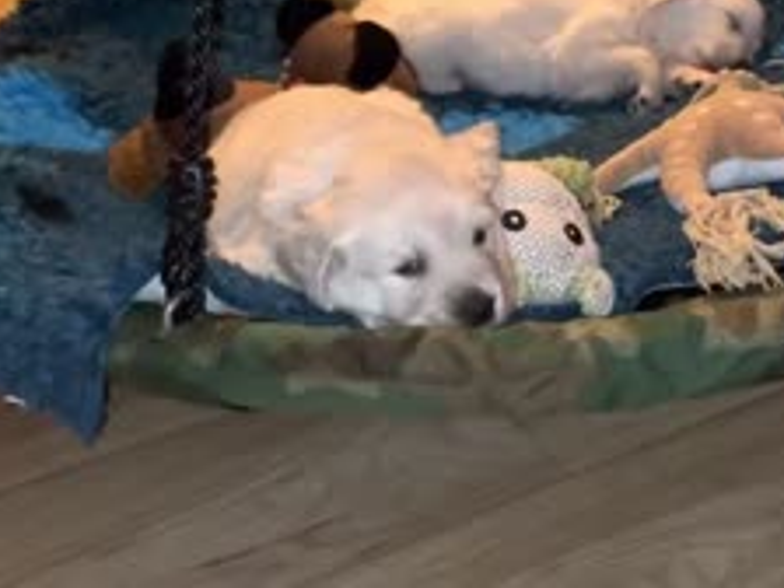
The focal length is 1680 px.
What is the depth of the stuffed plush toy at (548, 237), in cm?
138.6
